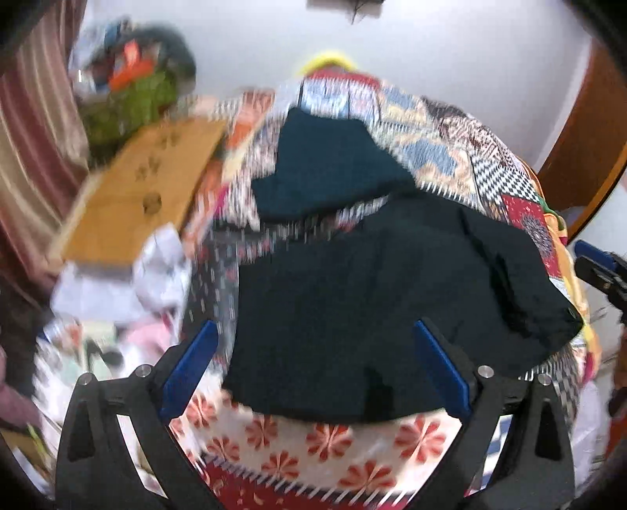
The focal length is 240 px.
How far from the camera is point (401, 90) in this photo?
639 millimetres

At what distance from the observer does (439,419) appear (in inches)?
5.12

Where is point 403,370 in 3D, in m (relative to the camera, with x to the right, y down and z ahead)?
(0.070, 0.092, 0.162)

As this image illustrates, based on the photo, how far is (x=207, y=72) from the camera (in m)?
1.090

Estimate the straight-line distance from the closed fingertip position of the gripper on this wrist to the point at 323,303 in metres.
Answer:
0.094

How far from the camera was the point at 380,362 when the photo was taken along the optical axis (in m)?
0.172

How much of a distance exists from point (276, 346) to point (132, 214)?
0.408 m

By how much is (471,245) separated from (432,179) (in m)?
0.142

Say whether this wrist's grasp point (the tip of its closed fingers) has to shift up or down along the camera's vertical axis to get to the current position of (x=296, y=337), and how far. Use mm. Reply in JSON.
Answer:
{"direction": "down", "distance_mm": 43}

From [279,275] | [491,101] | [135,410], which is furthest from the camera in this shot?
[491,101]

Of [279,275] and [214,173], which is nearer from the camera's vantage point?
[279,275]

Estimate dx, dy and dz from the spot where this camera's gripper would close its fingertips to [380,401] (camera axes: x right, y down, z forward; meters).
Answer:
(0.051, 0.078, 0.022)

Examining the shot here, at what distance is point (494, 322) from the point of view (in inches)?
7.04

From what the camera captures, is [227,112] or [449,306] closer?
[449,306]

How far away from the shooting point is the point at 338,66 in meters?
1.135

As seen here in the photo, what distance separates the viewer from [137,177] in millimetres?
442

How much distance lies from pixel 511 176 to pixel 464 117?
26.5cm

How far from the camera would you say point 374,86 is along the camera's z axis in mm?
613

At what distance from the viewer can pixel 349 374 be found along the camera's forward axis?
0.568 ft

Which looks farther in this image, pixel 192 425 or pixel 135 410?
pixel 192 425

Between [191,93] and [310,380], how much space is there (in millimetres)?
1742

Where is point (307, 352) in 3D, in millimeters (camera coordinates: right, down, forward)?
(-5, 87, 198)

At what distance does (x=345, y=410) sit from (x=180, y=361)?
14.0 centimetres

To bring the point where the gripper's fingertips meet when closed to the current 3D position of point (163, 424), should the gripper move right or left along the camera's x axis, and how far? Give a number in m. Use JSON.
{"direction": "left", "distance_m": 0.041}

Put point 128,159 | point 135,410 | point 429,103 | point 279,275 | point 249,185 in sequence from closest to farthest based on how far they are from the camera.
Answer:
point 135,410, point 279,275, point 249,185, point 128,159, point 429,103

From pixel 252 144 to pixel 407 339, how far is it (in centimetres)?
48.8

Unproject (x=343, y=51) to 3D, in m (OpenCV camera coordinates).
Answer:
(0.177, -1.187, 1.048)
